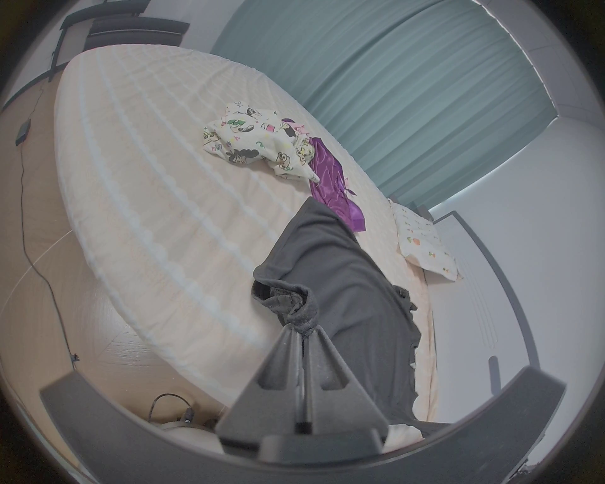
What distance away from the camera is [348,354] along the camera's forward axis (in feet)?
0.818

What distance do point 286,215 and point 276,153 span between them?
135 mm

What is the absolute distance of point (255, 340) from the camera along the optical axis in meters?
0.177

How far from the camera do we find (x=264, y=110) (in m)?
0.382

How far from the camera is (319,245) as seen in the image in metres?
0.333

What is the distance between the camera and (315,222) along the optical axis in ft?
1.168

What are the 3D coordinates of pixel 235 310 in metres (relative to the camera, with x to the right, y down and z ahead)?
(-0.080, 0.082, 0.181)

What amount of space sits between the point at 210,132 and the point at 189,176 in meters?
0.128

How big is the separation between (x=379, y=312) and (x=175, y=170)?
52.0 cm

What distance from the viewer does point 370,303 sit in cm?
36.4

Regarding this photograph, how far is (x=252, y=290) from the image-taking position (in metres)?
0.202

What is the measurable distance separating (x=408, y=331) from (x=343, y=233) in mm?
407

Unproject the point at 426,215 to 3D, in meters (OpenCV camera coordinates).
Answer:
(1.151, -0.245, 1.273)

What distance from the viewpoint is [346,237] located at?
399 mm

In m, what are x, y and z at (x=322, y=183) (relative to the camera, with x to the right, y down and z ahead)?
(0.058, -0.162, 0.436)

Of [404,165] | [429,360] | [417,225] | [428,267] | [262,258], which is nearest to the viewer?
[262,258]

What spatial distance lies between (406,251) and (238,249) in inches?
31.40

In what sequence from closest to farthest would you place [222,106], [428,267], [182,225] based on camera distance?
1. [182,225]
2. [222,106]
3. [428,267]

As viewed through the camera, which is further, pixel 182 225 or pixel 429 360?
pixel 429 360

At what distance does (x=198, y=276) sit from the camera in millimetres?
171

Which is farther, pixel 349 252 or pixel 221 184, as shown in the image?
pixel 349 252

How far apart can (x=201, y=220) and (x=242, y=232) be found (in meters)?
0.064

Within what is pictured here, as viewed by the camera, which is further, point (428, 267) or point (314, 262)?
point (428, 267)
